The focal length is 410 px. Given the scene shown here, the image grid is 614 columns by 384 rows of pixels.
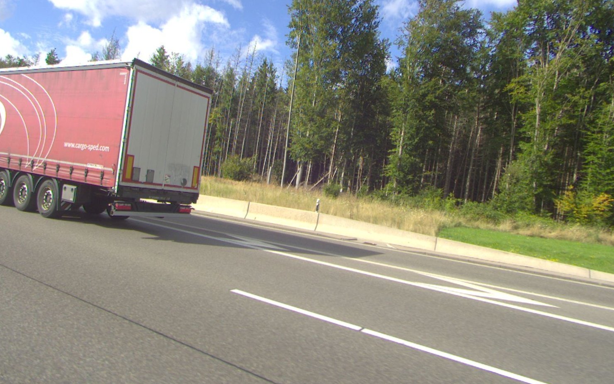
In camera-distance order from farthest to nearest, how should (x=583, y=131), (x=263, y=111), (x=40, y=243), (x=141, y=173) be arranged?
(x=263, y=111) > (x=583, y=131) > (x=141, y=173) > (x=40, y=243)

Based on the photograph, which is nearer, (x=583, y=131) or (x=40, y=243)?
(x=40, y=243)

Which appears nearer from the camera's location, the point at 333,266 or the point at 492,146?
the point at 333,266

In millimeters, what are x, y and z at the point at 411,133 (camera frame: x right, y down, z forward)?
(10932, -5921, 43100)

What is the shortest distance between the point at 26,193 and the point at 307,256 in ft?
26.8

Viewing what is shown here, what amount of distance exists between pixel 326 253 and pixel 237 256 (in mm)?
3209

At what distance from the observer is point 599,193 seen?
1451 inches

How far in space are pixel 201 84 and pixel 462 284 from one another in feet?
25.1

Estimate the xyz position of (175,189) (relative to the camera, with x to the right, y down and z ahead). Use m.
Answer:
(-3.04, -0.06, 9.40)

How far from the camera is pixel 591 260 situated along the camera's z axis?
694 inches

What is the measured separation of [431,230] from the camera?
18.9 meters

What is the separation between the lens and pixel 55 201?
35.6 feet

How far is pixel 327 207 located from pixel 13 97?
1514 cm

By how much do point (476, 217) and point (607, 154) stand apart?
53.2 ft

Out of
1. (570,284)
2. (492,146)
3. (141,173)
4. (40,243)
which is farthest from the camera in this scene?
(492,146)

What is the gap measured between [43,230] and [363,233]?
440 inches

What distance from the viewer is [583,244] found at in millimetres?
23839

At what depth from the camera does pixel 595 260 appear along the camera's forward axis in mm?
17612

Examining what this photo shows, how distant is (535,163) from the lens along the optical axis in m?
39.2

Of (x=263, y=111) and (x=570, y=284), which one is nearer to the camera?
(x=570, y=284)

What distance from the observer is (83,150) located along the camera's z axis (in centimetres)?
996

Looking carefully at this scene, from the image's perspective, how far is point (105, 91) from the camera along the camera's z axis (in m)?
9.69

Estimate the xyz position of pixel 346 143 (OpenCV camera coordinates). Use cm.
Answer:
(597, -699, 6239)
